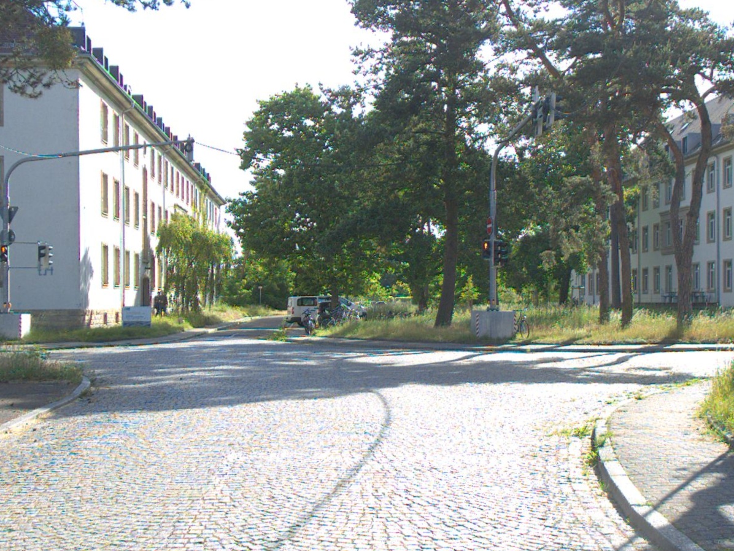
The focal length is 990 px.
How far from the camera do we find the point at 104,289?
5022cm

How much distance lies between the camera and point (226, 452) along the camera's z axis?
10.0 m

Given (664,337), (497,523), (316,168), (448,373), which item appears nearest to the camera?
(497,523)

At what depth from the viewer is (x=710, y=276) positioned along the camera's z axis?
243ft

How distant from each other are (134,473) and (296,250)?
47489 millimetres

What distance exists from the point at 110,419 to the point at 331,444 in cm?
388

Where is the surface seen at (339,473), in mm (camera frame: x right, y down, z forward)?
(-250, 1690, 8855)

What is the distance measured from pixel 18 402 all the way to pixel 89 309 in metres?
32.9

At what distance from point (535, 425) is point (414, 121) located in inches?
1204

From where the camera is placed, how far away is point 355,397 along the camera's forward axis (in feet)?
51.2

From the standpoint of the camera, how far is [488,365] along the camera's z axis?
23.4m

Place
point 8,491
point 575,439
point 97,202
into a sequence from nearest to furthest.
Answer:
point 8,491 → point 575,439 → point 97,202

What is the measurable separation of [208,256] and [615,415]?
53073 mm

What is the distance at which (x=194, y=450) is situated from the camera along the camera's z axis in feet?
33.5

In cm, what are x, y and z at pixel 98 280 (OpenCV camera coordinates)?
(-1328, 25, 4905)

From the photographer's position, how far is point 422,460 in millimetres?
9743

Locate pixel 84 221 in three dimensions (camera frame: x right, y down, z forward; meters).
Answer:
(-13.15, -2.38, 46.23)

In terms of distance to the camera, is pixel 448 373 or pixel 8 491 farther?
pixel 448 373

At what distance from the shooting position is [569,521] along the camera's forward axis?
7.24 meters

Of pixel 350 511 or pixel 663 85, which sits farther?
pixel 663 85

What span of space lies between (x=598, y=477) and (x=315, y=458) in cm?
270

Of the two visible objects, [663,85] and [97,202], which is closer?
[663,85]

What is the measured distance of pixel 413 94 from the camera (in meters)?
38.6
